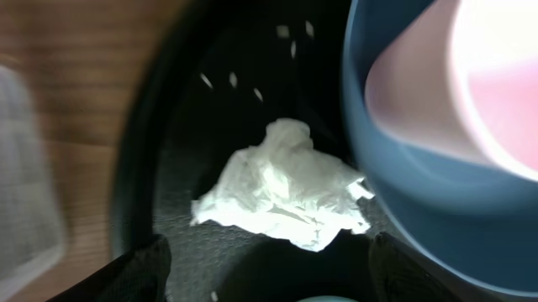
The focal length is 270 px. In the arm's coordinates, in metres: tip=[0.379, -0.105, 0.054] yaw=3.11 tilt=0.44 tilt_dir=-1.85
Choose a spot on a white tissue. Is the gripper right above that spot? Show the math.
White tissue: at (287, 192)
Where the gripper would land: (259, 216)
Error right in the picture ≈ 0.014 m
Error up in the picture ≈ 0.012 m
Picture right, in the arm's axes = (cos(yaw), sin(yaw)) = (cos(3.11), sin(3.11)) = (-1.000, 0.032)
Picture up, in the arm's axes = (-sin(yaw), cos(yaw)) = (-0.032, -1.000)
Move = error right × picture right + error up × picture up = 0.014 × (-1.000, 0.032) + 0.012 × (-0.032, -1.000) = (-0.014, -0.012) m
Goal = tip + move = (0.379, -0.105) + (-0.014, -0.012) = (0.365, -0.117) m
Distance to move = √((-0.014)² + (-0.012)²) = 0.018 m
Lined up (within 0.02 m)? 0.018 < 0.02, so yes
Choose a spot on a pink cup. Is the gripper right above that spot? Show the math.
Pink cup: at (452, 80)
Where the gripper would land: (259, 216)
Error right in the picture ≈ 0.048 m
Error up in the picture ≈ 0.055 m
Picture right, in the arm's axes = (cos(yaw), sin(yaw)) = (cos(3.11), sin(3.11)) = (-1.000, 0.032)
Picture up, in the arm's axes = (-sin(yaw), cos(yaw)) = (-0.032, -1.000)
Move = error right × picture right + error up × picture up = 0.048 × (-1.000, 0.032) + 0.055 × (-0.032, -1.000) = (-0.050, -0.053) m
Goal = tip + move = (0.379, -0.105) + (-0.050, -0.053) = (0.329, -0.158) m
Distance to move = √((-0.050)² + (-0.053)²) = 0.073 m
Lined up (within 0.02 m)? 0.073 ≥ 0.02, so no
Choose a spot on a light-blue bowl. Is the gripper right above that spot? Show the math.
Light-blue bowl: at (460, 205)
Where the gripper would land: (259, 216)
Error right in the picture ≈ 0.125 m
Error up in the picture ≈ 0.000 m
Picture right, in the arm's axes = (cos(yaw), sin(yaw)) = (cos(3.11), sin(3.11)) = (-1.000, 0.032)
Picture up, in the arm's axes = (-sin(yaw), cos(yaw)) = (-0.032, -1.000)
Move = error right × picture right + error up × picture up = 0.125 × (-1.000, 0.032) + 0.000 × (-0.032, -1.000) = (-0.125, 0.004) m
Goal = tip + move = (0.379, -0.105) + (-0.125, 0.004) = (0.254, -0.101) m
Distance to move = √((-0.125)² + 0.004²) = 0.125 m
Lined up (within 0.02 m)? 0.125 ≥ 0.02, so no
